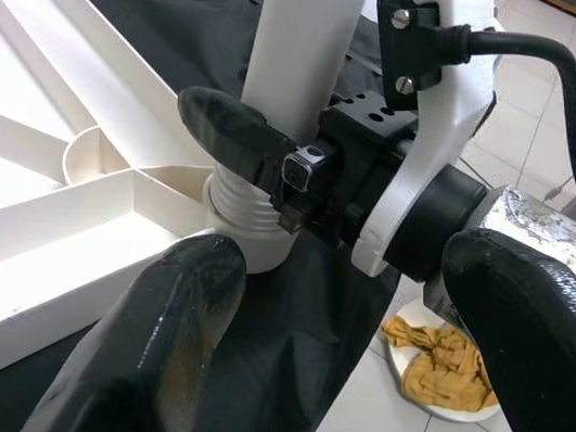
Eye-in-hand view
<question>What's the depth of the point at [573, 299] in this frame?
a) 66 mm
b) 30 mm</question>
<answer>a</answer>
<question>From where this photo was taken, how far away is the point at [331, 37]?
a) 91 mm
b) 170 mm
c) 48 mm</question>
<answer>b</answer>
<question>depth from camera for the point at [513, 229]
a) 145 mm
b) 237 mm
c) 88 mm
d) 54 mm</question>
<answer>a</answer>
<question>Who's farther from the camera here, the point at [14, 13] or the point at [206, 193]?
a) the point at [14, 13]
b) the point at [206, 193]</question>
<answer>a</answer>
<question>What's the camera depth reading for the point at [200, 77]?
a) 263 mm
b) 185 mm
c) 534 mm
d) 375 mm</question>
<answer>d</answer>
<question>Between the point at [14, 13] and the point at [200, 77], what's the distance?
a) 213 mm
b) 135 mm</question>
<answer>b</answer>
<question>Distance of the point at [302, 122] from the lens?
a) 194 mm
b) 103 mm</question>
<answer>a</answer>
